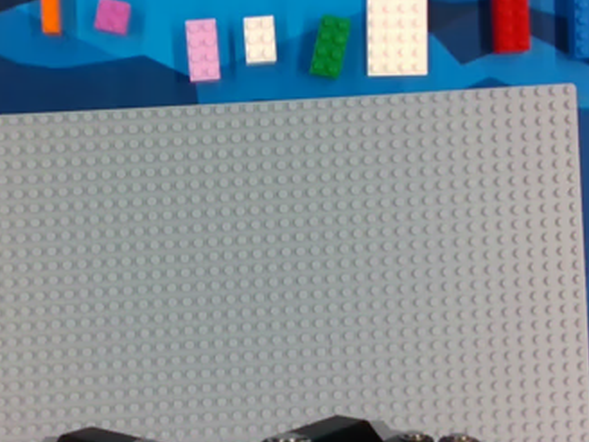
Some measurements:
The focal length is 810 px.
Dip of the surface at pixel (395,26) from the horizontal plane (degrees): 1
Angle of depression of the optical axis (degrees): 84
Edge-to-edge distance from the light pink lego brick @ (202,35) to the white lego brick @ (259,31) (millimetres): 14
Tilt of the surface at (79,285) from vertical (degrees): 89
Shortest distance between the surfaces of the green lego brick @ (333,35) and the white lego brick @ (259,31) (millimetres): 19
